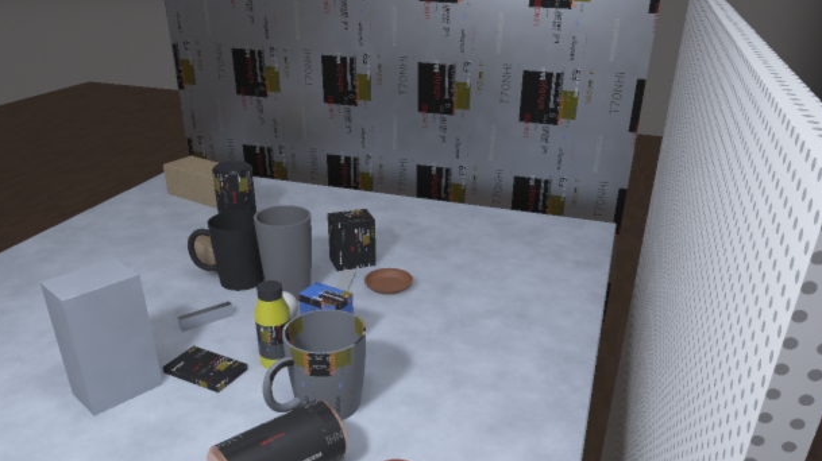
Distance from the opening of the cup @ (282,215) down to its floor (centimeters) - 11.6cm
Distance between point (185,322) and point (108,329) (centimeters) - 17.8cm
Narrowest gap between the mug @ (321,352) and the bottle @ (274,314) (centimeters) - 4.9cm
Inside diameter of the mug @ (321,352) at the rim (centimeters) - 8.6cm
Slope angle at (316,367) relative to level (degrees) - 88 degrees
